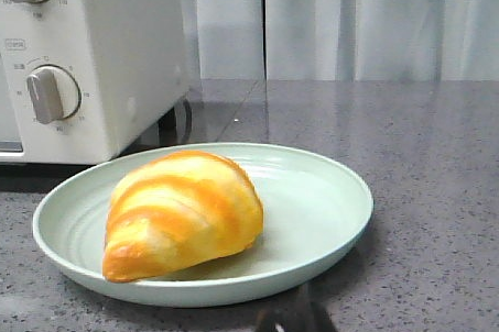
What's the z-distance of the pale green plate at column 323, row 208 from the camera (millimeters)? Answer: I'd estimate 361 millimeters.
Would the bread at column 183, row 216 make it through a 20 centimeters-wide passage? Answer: Yes
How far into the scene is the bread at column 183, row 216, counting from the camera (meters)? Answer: It's 0.258 meters away.
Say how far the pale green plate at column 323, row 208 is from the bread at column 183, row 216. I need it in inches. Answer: 5.0 inches or so.
